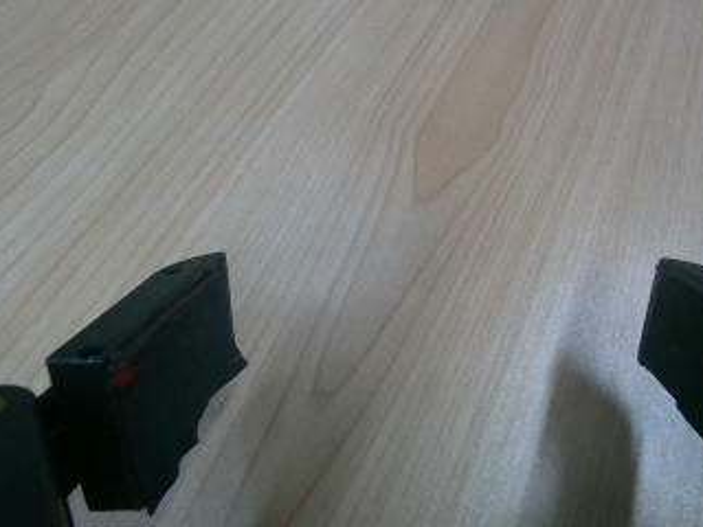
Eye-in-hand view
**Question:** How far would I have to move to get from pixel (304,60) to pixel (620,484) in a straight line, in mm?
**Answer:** 152 mm.

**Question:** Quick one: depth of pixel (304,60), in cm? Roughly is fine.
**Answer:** 16 cm.

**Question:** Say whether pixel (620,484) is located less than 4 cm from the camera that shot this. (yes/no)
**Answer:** No.

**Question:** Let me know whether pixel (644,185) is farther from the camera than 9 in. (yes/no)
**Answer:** No.

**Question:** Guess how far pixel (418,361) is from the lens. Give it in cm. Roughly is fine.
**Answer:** 11 cm.

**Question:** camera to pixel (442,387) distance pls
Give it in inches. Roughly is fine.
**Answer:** 4 in.

